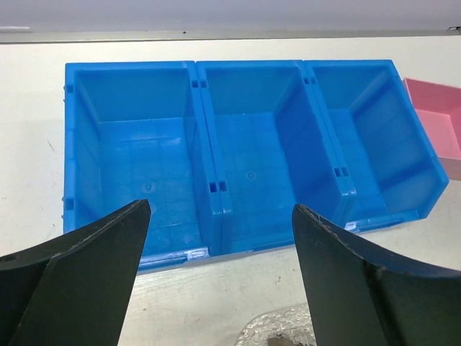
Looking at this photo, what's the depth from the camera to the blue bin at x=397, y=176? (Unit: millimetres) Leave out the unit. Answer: 428
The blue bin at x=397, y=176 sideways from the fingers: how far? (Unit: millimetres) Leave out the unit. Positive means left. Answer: -259
